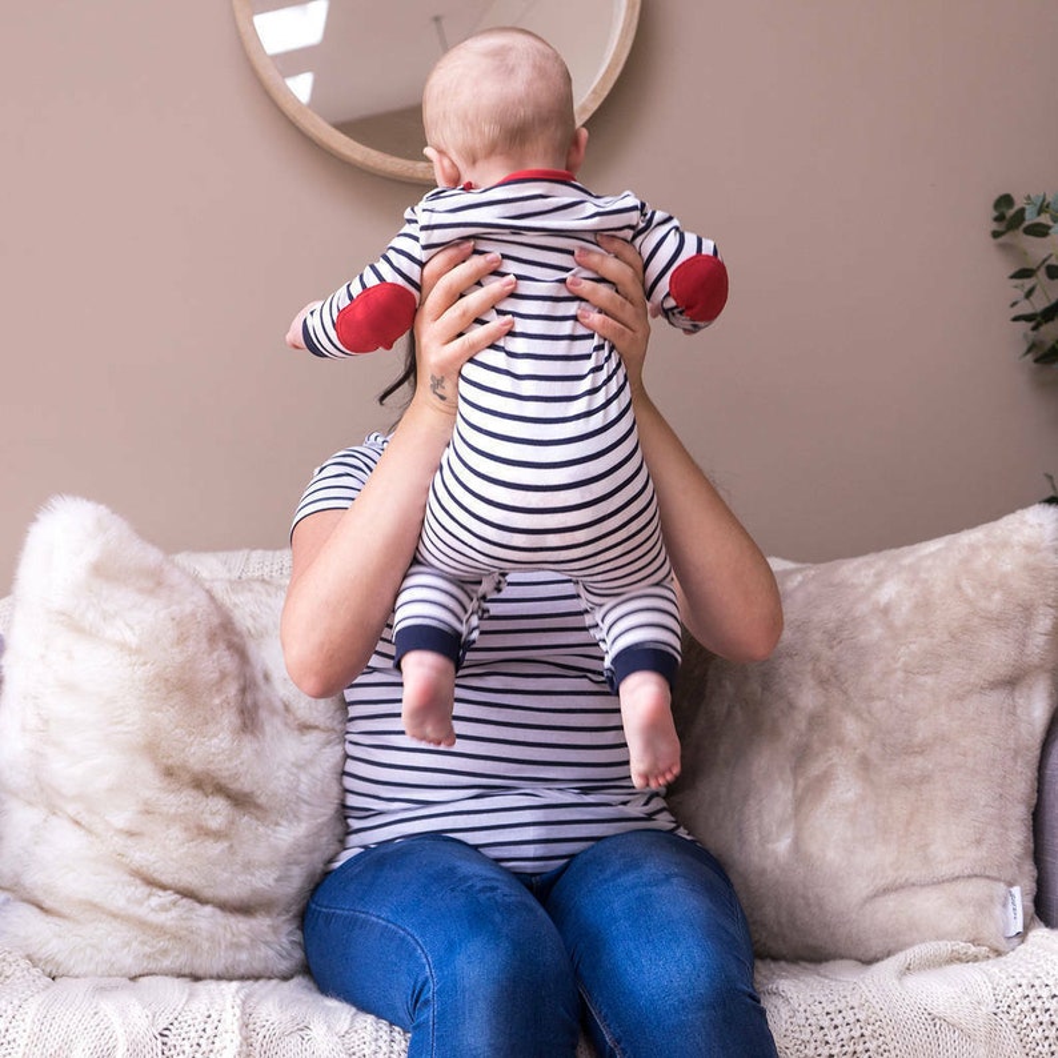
Operator: For my lab report, what is the width of the woman's striped top at (503, 726) in meters?
Robot: Around 0.42 m.
Operator: Compare the real-world size of the baby at (532, 392) and the navy cuff on romper leg at (642, 664). Which is larger?
Robot: The baby.
Operator: Camera distance of the woman's striped top at (503, 726) in meters?
Robot: Around 1.63 m.
